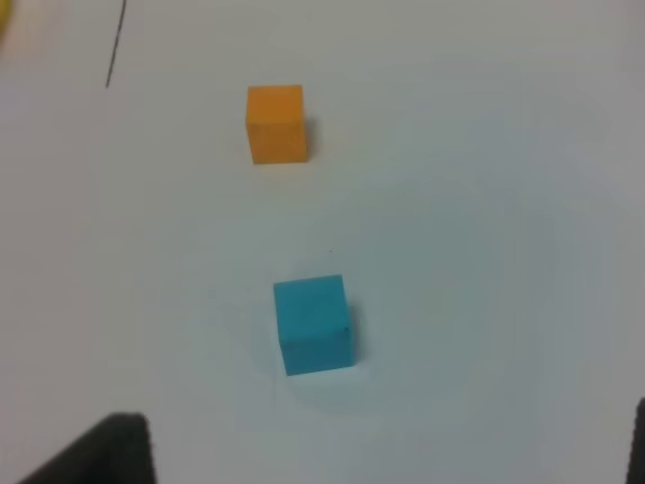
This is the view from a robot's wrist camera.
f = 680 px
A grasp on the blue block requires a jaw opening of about 38 millimetres.
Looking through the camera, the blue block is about 366 millimetres away.
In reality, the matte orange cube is 40 millimetres wide.
